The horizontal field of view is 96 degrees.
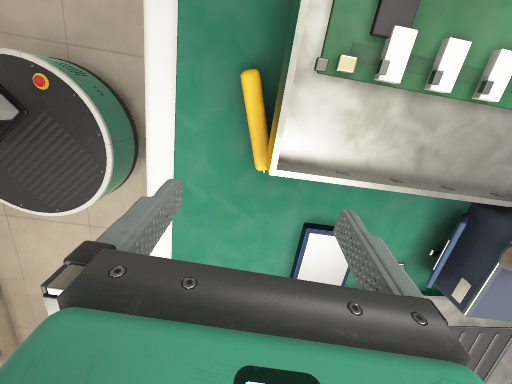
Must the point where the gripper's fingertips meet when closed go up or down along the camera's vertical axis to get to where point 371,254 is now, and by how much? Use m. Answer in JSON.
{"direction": "down", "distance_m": 0.022}

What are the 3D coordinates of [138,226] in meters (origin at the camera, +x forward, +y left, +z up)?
(0.106, 0.054, -0.016)

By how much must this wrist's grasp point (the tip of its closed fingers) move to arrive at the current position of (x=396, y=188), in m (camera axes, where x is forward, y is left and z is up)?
(0.153, -0.188, 0.015)

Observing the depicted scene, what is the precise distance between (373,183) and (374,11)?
207 millimetres

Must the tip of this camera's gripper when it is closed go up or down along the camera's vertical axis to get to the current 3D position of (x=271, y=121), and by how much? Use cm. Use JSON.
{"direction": "up", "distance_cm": 11.6}

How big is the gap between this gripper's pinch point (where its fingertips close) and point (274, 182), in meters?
0.22

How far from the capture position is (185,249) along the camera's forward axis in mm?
429

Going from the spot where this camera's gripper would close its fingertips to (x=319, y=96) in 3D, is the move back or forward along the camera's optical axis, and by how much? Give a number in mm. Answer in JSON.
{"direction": "forward", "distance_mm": 148}

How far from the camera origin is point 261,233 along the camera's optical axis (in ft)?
1.37

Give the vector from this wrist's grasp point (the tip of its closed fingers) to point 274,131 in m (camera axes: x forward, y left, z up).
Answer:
(0.133, -0.020, 0.088)

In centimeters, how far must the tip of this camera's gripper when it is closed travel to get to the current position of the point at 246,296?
9.9

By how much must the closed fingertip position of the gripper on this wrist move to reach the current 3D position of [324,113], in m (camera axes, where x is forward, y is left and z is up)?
(0.157, -0.091, 0.119)

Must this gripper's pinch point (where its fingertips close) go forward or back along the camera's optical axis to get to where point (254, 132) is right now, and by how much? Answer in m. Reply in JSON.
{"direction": "forward", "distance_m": 0.166}

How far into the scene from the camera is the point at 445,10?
279 mm

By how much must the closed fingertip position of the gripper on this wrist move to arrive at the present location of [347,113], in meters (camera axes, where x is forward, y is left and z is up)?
(0.158, -0.124, 0.120)

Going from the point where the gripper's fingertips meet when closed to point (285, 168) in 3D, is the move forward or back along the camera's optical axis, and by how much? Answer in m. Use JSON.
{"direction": "forward", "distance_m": 0.146}

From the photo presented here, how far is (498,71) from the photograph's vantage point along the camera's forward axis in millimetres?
297

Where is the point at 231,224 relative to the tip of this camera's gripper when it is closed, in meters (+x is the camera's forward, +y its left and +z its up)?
(0.246, 0.047, -0.047)

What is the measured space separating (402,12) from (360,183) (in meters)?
0.20

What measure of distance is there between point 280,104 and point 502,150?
0.36m
